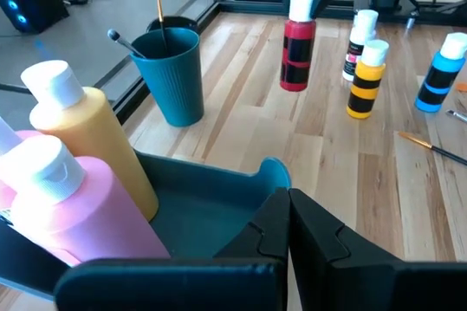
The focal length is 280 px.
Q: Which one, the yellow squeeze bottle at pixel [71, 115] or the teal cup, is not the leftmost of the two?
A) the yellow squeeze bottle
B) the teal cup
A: B
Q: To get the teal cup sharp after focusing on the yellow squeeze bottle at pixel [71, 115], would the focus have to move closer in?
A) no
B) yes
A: A
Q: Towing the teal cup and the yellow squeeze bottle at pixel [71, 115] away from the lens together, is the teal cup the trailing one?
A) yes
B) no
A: B
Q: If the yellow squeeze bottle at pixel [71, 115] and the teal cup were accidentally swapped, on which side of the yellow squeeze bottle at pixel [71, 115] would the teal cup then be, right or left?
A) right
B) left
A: B
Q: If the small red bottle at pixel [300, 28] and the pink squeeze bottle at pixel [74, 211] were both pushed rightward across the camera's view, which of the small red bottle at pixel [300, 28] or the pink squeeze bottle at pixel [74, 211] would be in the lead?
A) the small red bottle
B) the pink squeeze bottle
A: A
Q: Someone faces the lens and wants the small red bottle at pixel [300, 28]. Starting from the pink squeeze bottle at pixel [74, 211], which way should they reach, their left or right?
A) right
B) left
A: B
